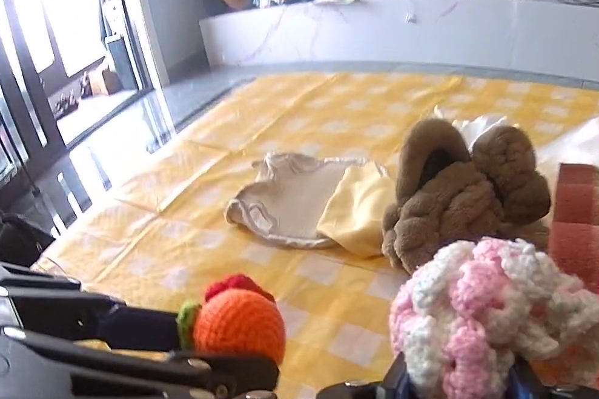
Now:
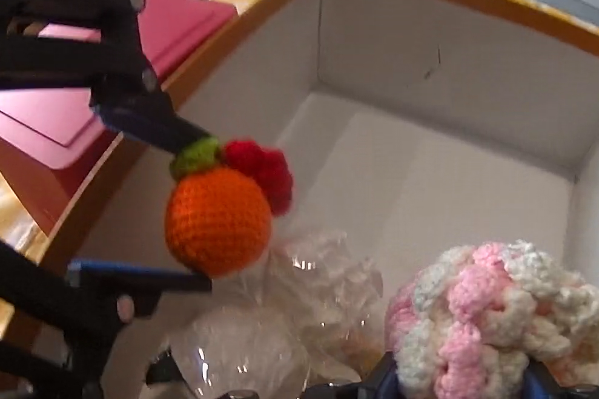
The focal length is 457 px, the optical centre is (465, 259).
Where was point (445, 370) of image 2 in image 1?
moved
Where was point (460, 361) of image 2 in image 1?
moved
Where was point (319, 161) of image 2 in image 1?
out of view
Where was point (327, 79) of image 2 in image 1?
out of view
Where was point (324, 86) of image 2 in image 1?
out of view
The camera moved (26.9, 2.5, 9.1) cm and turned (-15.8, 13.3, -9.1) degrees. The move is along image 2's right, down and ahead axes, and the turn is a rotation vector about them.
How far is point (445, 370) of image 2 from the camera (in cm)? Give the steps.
Same point in image 1: it moved, so can't triangulate
Depth ≈ 12.0 cm
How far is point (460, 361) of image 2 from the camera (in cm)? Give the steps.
Same point in image 1: it moved, so can't triangulate
Depth ≈ 11.7 cm
